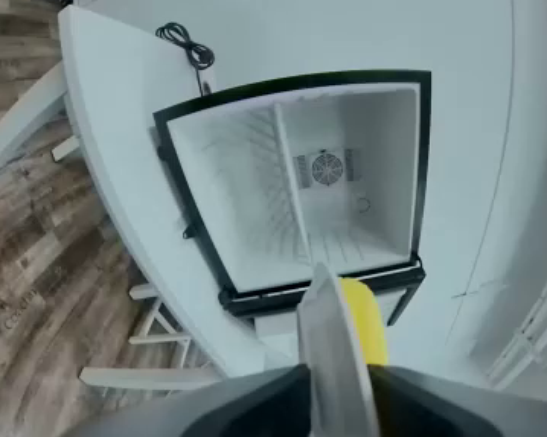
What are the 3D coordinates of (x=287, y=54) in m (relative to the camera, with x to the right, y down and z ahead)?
(0.013, -0.481, 0.628)

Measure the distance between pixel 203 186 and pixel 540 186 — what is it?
6.151 feet

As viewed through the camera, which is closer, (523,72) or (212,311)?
(212,311)

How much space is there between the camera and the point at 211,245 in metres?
0.473

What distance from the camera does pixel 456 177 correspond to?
97.3 centimetres

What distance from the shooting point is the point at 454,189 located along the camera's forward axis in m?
1.003

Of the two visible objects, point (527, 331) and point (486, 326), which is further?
point (486, 326)

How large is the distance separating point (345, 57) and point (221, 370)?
3.029ft

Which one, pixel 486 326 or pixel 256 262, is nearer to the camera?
pixel 256 262

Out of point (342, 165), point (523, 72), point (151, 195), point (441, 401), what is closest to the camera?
point (441, 401)

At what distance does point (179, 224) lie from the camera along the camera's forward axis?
0.440 m

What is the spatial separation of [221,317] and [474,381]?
133.52 inches

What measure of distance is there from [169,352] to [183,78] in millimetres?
1264

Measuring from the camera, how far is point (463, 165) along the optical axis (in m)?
0.936

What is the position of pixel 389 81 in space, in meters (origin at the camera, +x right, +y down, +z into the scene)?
(0.166, -0.225, 0.312)

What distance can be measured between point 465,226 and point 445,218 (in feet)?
0.616

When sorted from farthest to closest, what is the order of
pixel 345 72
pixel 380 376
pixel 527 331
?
pixel 527 331 → pixel 345 72 → pixel 380 376

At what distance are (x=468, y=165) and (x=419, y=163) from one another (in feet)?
3.159

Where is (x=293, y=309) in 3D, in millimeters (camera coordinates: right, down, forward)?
(37, 201, 486)

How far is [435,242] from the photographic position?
1.172 m

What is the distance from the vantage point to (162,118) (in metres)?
0.369

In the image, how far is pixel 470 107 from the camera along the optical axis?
2.635 feet

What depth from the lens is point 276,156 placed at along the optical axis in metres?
0.587
